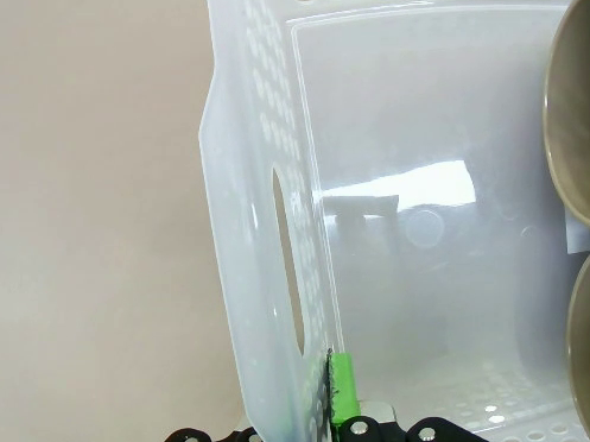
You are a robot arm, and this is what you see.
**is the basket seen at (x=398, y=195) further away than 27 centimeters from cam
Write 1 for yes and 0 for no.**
0

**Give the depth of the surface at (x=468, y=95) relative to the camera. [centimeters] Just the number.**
18.1

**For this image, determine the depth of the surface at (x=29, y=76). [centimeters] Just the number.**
24.9

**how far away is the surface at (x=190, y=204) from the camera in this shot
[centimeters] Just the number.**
22.3

